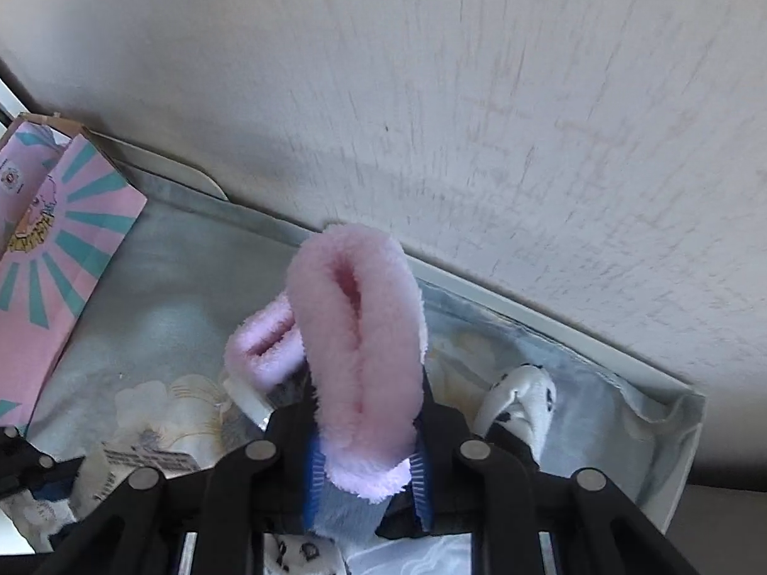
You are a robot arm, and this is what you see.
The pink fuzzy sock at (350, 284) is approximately 1.2 inches in width.
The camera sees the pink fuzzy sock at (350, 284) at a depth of 4.6 inches.
